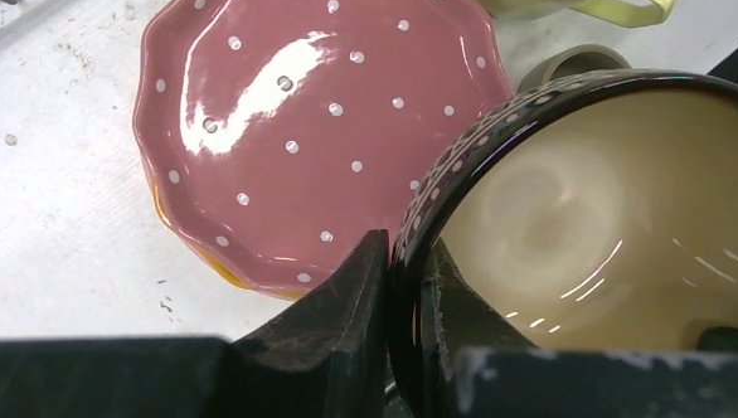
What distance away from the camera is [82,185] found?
0.342m

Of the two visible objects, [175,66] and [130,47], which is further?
[130,47]

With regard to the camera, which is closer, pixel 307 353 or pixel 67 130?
pixel 307 353

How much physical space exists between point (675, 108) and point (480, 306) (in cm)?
7.2

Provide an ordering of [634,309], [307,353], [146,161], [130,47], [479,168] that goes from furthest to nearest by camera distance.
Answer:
[130,47], [146,161], [634,309], [479,168], [307,353]

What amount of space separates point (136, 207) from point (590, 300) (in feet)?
0.907

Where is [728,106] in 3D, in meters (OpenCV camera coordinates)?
(0.079, -0.023, 0.111)

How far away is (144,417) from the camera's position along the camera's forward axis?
34mm

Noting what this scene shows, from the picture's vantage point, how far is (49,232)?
34.4 cm

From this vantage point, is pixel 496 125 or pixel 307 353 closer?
pixel 307 353

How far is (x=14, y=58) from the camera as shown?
328 mm

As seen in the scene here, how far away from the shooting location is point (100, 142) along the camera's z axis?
13.37 inches

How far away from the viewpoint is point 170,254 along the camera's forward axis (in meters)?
0.353

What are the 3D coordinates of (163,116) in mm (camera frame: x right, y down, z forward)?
(-105, -48, 290)

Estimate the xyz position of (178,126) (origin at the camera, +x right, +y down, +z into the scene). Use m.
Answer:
(-0.099, -0.043, 0.294)

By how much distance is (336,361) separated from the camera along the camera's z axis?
6.5 cm

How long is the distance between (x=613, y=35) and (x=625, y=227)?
25.4 centimetres

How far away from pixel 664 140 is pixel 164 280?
30.7cm

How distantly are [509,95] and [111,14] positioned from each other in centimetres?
23.6

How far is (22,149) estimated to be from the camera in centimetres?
33.6

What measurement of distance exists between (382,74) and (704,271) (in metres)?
0.199

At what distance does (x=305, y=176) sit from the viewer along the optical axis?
0.306m

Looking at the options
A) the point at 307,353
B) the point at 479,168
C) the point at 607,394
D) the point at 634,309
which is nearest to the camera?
the point at 607,394
